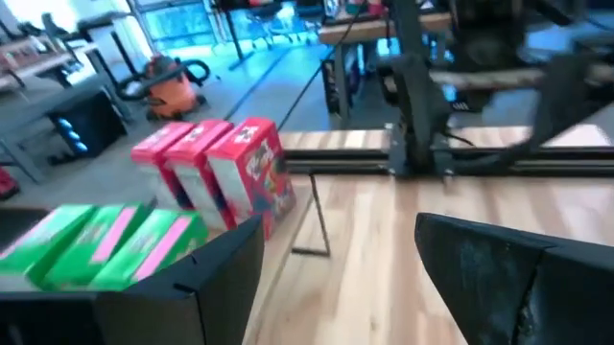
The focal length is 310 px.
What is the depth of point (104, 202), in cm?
229.0
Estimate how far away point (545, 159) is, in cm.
59.1
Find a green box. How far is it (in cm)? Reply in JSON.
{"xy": [171, 234], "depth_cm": 22.4}
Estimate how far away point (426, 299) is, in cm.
43.0
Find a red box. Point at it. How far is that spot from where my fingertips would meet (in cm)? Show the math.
Where the fingertips would meet: at (338, 229), depth ≈ 11.0 cm
Red box: at (246, 153), depth ≈ 31.0 cm
Forward = object depth − fingertip depth = 31.0 − 11.0 = 20.0 cm
Right of the fingertips ≈ -7.4 cm
Down from the fingertips ≈ -4.1 cm
Distance = √(forward² + right² + down²) = √(20.0² + (-7.4)² + (-4.1)²) = 21.7 cm
